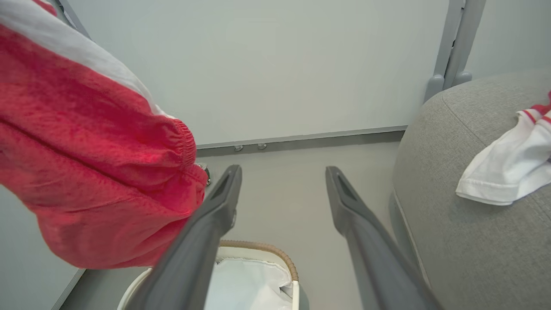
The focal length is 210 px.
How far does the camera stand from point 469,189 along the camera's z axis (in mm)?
218

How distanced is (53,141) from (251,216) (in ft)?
1.755

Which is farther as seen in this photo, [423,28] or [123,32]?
[123,32]

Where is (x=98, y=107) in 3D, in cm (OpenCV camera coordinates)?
(-13.7, -3.6, 16.1)

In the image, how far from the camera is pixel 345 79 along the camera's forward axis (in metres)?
0.603

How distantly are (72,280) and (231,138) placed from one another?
588mm

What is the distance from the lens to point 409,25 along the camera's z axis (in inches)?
19.62

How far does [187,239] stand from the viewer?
7.0 cm

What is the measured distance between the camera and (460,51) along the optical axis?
20.46 inches

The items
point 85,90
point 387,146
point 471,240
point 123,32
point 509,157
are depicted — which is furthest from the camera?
point 387,146

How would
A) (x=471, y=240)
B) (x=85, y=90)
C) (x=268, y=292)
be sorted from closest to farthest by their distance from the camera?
(x=85, y=90), (x=471, y=240), (x=268, y=292)

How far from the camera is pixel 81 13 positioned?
55.6cm

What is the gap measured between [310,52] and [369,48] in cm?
15.3

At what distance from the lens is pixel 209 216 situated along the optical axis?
3.14 inches

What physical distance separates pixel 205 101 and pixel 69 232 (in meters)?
0.593

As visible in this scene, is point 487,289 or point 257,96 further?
point 257,96

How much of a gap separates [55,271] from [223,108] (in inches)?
23.72

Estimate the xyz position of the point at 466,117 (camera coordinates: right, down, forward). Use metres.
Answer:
(0.261, -0.049, 0.279)

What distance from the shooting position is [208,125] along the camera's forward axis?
0.772 m

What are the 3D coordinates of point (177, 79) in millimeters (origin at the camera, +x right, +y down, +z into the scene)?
(-308, -237, 664)

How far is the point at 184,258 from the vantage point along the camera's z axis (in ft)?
0.209

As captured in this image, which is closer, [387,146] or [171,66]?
[171,66]

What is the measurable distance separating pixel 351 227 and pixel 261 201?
23.94 inches
